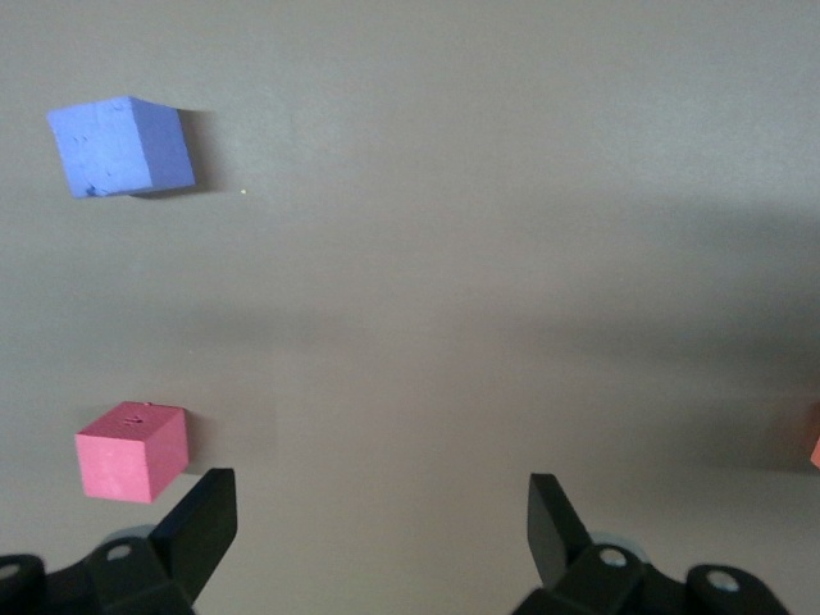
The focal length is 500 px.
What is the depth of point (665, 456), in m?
0.418
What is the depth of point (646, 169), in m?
0.360
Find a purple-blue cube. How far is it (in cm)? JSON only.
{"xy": [122, 145], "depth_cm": 33.4}
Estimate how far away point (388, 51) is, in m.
0.356
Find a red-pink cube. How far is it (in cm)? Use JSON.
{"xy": [133, 452], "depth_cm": 40.0}
